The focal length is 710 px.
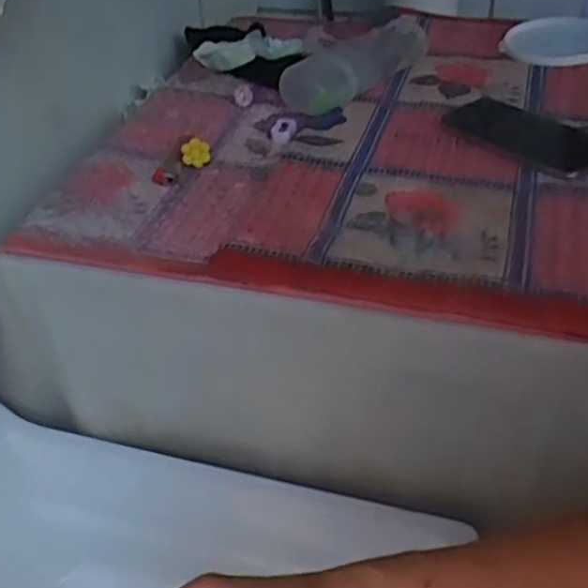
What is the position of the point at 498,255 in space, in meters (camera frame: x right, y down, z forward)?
(0.156, -0.029, 0.537)

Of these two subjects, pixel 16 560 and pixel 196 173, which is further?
pixel 196 173

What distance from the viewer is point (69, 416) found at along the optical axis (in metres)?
0.679

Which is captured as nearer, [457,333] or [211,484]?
[457,333]

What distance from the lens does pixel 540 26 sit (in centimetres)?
88.7

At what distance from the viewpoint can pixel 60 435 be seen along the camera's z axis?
2.201 ft

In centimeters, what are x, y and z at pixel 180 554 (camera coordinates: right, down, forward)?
(-9.6, 22.2, 59.7)

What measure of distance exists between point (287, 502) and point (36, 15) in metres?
0.546

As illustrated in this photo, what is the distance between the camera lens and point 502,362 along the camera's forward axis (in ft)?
1.624

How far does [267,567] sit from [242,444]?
111 mm

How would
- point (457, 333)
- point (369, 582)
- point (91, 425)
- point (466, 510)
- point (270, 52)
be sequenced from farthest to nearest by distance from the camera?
point (270, 52) > point (91, 425) > point (466, 510) > point (457, 333) > point (369, 582)

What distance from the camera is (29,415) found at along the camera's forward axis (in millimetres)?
681

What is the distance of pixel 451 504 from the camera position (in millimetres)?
561

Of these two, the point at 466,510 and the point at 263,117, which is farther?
the point at 263,117

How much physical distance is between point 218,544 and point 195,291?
0.715ft

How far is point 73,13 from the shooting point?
78.9 cm

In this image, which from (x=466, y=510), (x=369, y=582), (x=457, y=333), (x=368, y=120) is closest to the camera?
(x=369, y=582)

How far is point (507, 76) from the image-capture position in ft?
2.629

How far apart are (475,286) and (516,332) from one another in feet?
0.151

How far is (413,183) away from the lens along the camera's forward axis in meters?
0.634

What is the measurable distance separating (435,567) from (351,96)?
0.547 m

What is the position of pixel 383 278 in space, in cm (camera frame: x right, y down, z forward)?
(6.7, -1.2, 52.7)

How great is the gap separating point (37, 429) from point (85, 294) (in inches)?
6.88
